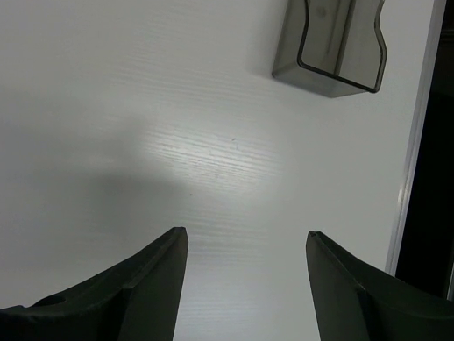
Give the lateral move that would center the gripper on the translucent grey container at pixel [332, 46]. right by 3.5 in
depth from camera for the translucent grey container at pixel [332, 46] 13.5 in
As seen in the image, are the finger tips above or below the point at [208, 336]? above
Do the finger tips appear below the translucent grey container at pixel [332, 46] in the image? yes
